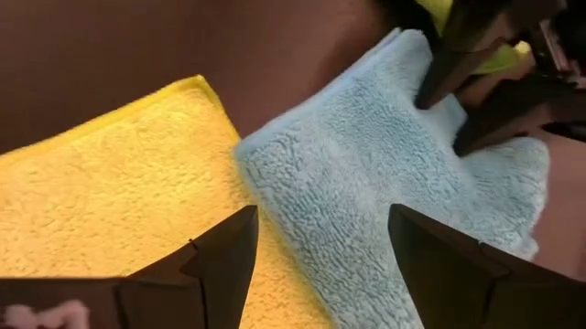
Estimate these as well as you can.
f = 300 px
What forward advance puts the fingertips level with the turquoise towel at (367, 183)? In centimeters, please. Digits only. 4.3
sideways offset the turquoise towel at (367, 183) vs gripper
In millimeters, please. 27 to the right
